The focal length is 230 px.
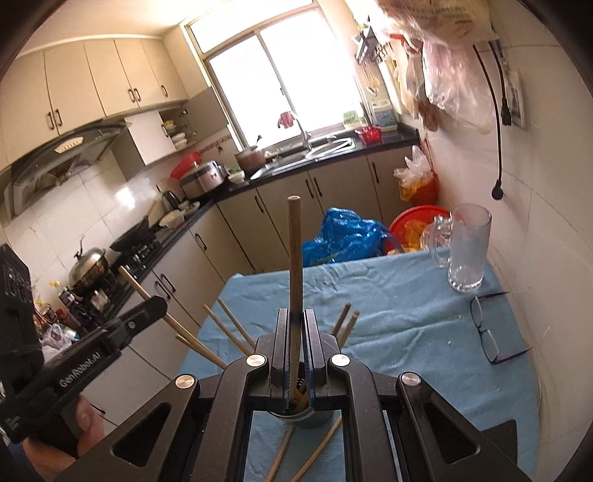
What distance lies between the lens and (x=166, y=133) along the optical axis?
1.411 m

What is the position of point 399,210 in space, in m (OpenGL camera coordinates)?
(0.680, 0.291, -1.310)

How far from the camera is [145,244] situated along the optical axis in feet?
3.947

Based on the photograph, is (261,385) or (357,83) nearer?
(261,385)

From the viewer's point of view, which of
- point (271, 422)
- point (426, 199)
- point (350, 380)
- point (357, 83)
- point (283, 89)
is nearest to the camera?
point (350, 380)

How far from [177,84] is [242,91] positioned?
2.038ft

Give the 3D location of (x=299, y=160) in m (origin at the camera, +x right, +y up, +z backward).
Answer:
(0.046, 0.644, -1.435)

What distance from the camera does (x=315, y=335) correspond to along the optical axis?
9.7cm

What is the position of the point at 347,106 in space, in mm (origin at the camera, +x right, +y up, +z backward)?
(435, 1195, -1490)

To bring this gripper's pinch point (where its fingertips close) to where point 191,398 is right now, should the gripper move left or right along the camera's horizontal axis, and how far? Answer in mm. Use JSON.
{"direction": "left", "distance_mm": 33}

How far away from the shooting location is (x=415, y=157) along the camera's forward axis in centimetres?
89.2

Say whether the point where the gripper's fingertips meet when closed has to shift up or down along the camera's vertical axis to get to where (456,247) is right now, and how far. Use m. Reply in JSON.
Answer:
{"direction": "up", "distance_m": 0.053}

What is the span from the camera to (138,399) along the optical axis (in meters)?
0.730

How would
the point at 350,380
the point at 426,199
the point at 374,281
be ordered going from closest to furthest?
the point at 350,380, the point at 374,281, the point at 426,199

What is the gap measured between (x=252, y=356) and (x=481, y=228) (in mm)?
374

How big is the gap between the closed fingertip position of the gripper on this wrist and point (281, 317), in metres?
0.021

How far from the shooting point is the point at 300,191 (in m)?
1.399

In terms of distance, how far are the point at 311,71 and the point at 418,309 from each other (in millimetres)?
1862

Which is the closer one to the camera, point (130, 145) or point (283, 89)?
point (130, 145)

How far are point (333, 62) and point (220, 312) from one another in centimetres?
188.1

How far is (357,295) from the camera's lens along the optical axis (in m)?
0.456

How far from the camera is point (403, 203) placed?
1.276m

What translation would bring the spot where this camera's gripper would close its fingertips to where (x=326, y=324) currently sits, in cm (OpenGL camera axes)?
(6.5, -9.6, -29.5)

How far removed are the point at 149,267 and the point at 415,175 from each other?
139.2 cm

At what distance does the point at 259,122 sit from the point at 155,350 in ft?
6.120

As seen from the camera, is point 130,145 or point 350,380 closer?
point 350,380

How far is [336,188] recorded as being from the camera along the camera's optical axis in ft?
4.367
